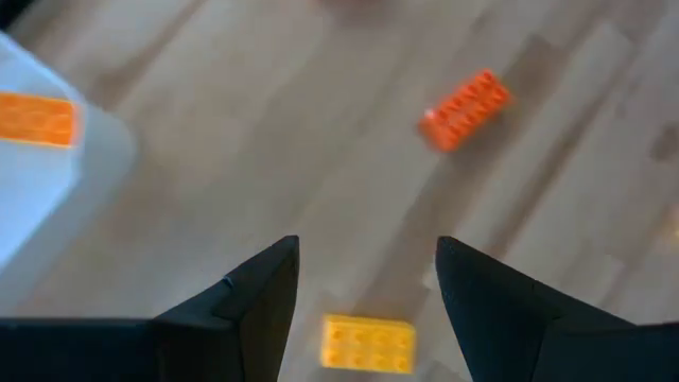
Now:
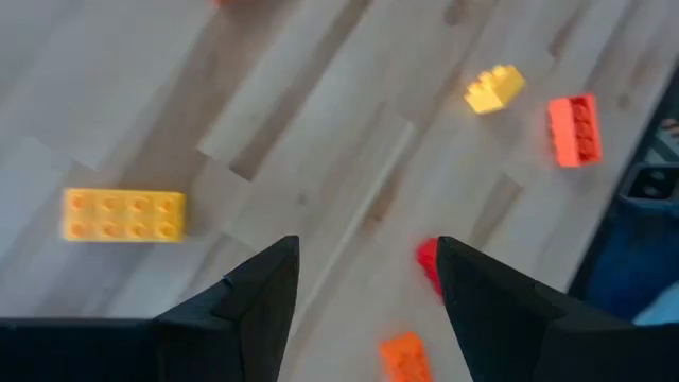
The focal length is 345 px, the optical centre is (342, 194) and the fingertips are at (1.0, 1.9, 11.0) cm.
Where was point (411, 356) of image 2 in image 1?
out of view
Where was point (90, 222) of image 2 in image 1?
[344, 352]
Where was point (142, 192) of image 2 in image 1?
[382, 325]
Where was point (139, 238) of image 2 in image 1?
[380, 369]
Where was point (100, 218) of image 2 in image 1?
[352, 349]
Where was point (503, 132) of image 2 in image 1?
out of view
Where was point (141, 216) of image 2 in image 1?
[383, 350]
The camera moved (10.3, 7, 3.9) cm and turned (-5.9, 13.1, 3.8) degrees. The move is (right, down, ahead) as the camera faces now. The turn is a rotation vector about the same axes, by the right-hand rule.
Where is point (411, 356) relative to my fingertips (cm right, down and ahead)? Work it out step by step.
Match in image 1: out of view, so can't triangulate
Depth by eye ≈ 27.6 cm
Right of the camera = (x - centre x) * depth / focal length = (411 - 342) * 27.6 / 345 = 5.5 cm
Down from the camera = (y - centre y) * depth / focal length = (356 - 194) * 27.6 / 345 = 13.0 cm
Offset = (right, down, depth) - fingertips = (5.5, 13.0, 27.6) - (1.0, 1.9, 11.0) = (4.5, 11.1, 16.6) cm
Would the fingertips close on that exact spot? no
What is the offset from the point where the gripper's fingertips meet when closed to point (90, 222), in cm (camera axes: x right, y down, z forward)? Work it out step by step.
Match in image 1: (344, 352)
Lens distortion: small
Corrected for the turn = (344, 352) rotated by (5.9, -13.1, -3.8) degrees = (275, 316)
Disparity in x = 275 - 90 = 185 px
Pixels from centre = 275 - 342 = -67 px
Depth = (focal length * move right - pixels from centre * move ahead) / disparity = (345 * 10.3 - (-67) * 3.9) / 185 = (3553.5 - (-261.3)) / 185 = 3814.8 / 185 = 20.6 cm
Right of the camera ≈ -15.2 cm
Down from the camera ≈ 1.7 cm
Offset = (right, down, depth) - fingertips = (-15.2, 1.7, 20.6) - (1.0, 1.9, 11.0) = (-16.2, -0.2, 9.6) cm
Would the fingertips close on that exact spot? no
